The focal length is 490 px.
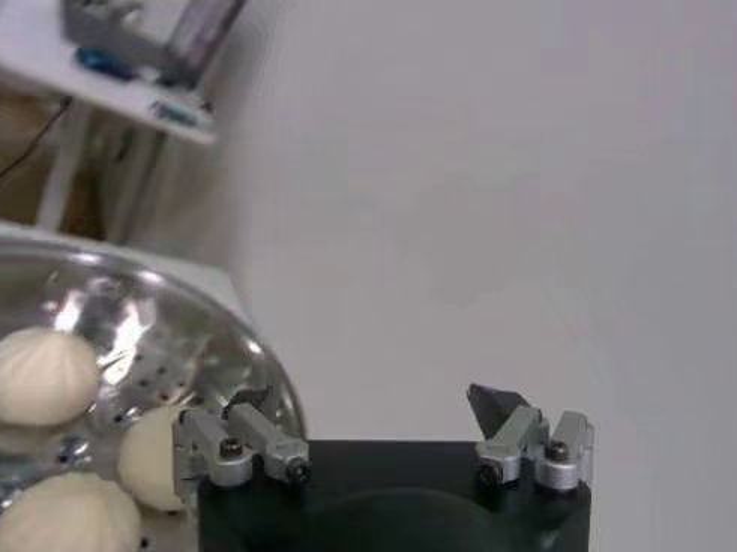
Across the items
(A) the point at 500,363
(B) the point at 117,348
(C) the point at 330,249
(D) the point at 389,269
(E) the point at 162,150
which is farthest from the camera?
(E) the point at 162,150

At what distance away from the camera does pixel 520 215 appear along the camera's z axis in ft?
1.58

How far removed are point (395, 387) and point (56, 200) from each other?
2.961 ft

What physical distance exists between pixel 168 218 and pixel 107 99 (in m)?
0.65

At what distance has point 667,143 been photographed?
39.1cm

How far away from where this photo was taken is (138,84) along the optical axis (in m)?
0.89

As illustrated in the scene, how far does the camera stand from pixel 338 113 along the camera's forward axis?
0.79 metres

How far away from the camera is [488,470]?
15.1 cm

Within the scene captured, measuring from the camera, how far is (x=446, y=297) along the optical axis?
20.86 inches

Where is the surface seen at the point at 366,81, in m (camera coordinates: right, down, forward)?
(-0.003, -0.295, 0.747)

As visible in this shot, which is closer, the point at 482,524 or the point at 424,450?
the point at 482,524

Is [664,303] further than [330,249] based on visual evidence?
No

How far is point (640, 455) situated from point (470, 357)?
6.73 inches

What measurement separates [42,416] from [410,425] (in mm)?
343

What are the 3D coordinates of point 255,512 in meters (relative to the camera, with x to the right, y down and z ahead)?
(-0.030, 0.062, 0.128)

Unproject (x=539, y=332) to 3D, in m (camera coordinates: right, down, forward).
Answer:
(0.151, 0.050, 0.439)

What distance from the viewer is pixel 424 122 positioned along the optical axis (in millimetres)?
623

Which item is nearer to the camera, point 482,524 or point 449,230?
point 482,524

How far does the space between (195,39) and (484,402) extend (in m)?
1.04

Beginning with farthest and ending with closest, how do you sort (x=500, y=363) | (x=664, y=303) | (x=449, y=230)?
(x=449, y=230) → (x=500, y=363) → (x=664, y=303)

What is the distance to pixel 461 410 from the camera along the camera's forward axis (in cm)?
48.5

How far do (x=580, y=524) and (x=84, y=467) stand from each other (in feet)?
1.04

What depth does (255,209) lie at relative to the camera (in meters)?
0.95
